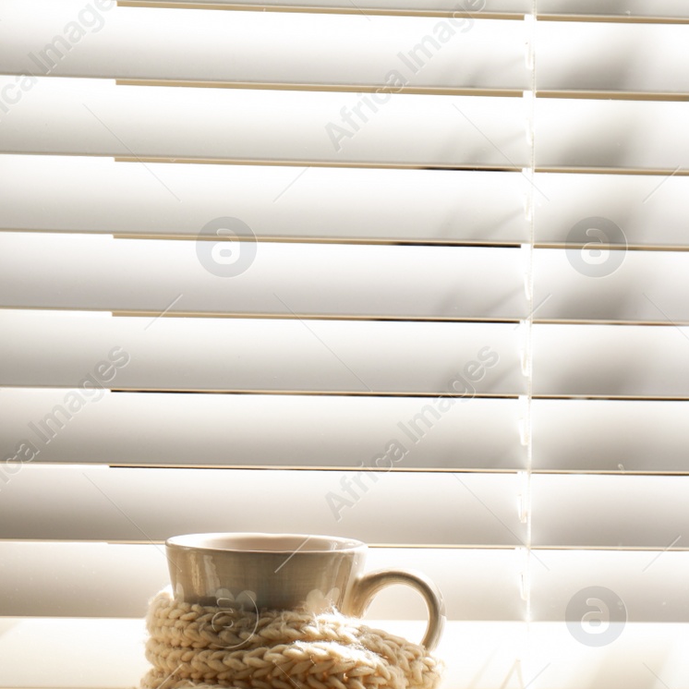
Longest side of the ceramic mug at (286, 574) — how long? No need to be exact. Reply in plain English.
Judging from the image, the ceramic mug at (286, 574) is about 5 inches long.
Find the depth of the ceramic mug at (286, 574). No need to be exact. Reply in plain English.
In camera coordinates, the ceramic mug at (286, 574) has a depth of 25 inches.
